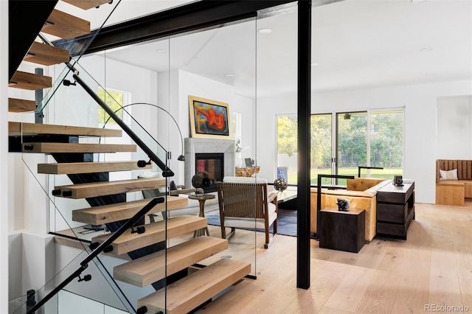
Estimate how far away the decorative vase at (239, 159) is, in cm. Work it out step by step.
Edge pixels: (238, 152), (239, 167)
True size: about 15.1 cm
Size in the image = sqrt((239 - 238)^2 + (167 - 152)^2) = 15 px
Focal length: about 320 px
Depth = focal length * true size / size in the image = 320 * 15.1 / 15 = 322.1 cm
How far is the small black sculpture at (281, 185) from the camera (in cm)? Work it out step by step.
Edge pixels: (273, 184), (287, 184)
True size: about 24.9 cm
Size in the image = 287 - 273 = 14 px
Depth = focal length * true size / size in the image = 320 * 24.9 / 14 = 569.1 cm
